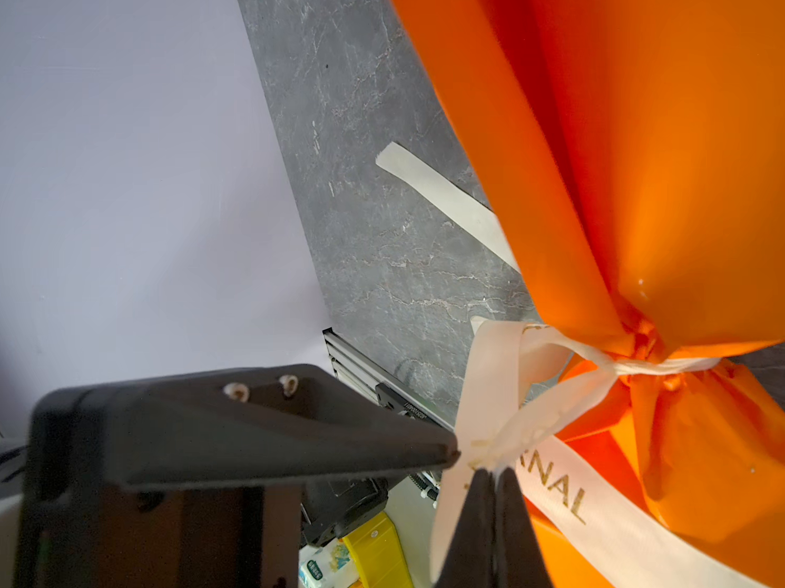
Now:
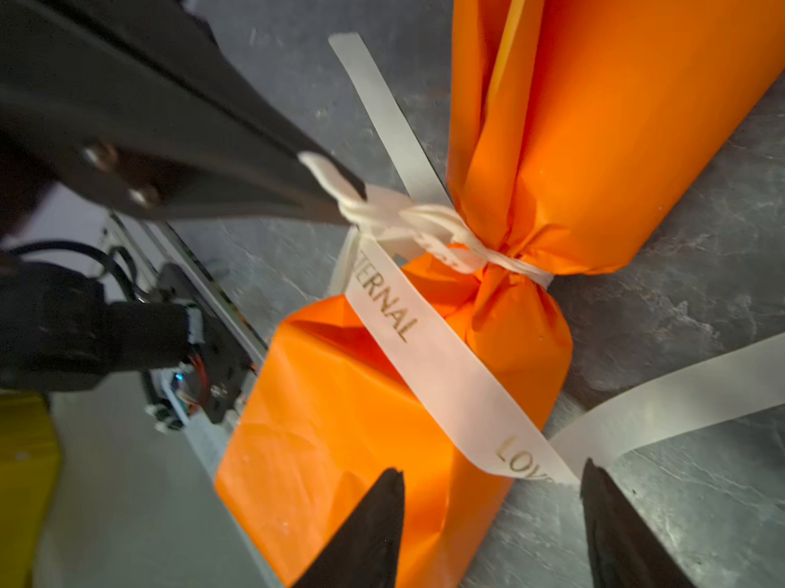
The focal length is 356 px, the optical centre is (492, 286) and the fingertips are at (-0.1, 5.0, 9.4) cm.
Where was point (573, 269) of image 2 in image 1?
[748, 347]
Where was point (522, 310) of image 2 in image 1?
[704, 435]
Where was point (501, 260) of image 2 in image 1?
[644, 368]
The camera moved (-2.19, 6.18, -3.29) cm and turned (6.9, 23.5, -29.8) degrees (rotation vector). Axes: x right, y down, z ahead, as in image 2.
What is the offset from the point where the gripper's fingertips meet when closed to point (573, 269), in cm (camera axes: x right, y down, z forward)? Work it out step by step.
In image 1: (748, 347)
Lens distortion: small
Without the rotation = (748, 347) rotated by (-6.9, -23.5, 29.8) degrees = (517, 450)
Disparity in y = 450 - 269 = 181 px
Pixels from centre = 450 - 286 = 164 px
Depth = (focal length × move down - pixels from centre × move ahead) / disparity = (356 × 6.18 - 164 × (-3.29)) / 181 = (2200.08 - (-539.56)) / 181 = 2739.64 / 181 = 15.1 cm
Right of the camera = (x - centre x) × depth / focal length = (573 - 492) × 15.1 / 356 = 3.4 cm
Down from the camera = (y - centre y) × depth / focal length = (269 - 286) × 15.1 / 356 = -0.7 cm
From the fingertips = (right, down, depth) - fingertips = (3.4, -0.7, 15.1) - (-0.1, 5.0, 9.4) = (3.5, -5.7, 5.7) cm
Between the fingers? no
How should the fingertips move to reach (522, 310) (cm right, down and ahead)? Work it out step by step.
In image 1: (704, 435)
Lens distortion: small
Without the rotation = (704, 435) rotated by (-6.9, -23.5, 29.8) degrees = (446, 518)
Disparity in y = 518 - 310 = 208 px
Pixels from centre = 518 - 286 = 232 px
Depth = (focal length × move down - pixels from centre × move ahead) / disparity = (356 × 6.18 - 232 × (-3.29)) / 208 = (2200.08 - (-763.28)) / 208 = 2963.36 / 208 = 14.2 cm
Right of the camera = (x - centre x) × depth / focal length = (522 - 492) × 14.2 / 356 = 1.2 cm
Down from the camera = (y - centre y) × depth / focal length = (310 - 286) × 14.2 / 356 = 1.0 cm
From the fingertips = (right, down, depth) - fingertips = (1.2, 1.0, 14.2) - (-0.1, 5.0, 9.4) = (1.3, -4.0, 4.8) cm
Between the fingers? no
